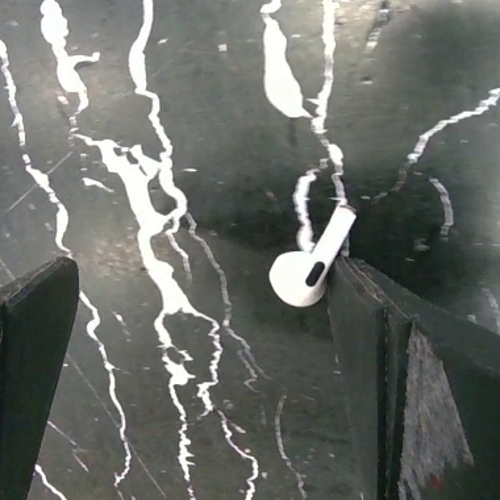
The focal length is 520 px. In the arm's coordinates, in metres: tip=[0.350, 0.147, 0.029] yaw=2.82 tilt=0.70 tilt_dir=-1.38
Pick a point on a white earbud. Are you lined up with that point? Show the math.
White earbud: at (299, 273)
Where the gripper would land if lowered straight down: (224, 248)
Offset right in the picture: about 0.025 m
Offset up in the picture: about -0.003 m
Picture right, in the arm's axes = (cos(yaw), sin(yaw)) = (cos(2.82), sin(2.82)) = (-0.949, 0.316)
Picture up, in the arm's axes = (-sin(yaw), cos(yaw)) = (-0.316, -0.949)
Move = offset right * picture right + offset up * picture up = 0.025 * (-0.949, 0.316) + (-0.003) * (-0.316, -0.949) = (-0.023, 0.011) m
Target = tip + move = (0.350, 0.147) + (-0.023, 0.011) = (0.327, 0.158) m
Length of the move = sqrt((-0.023)^2 + 0.011^2) = 0.025 m
Lined up (within 0.02 m)? 0.025 >= 0.02, so no
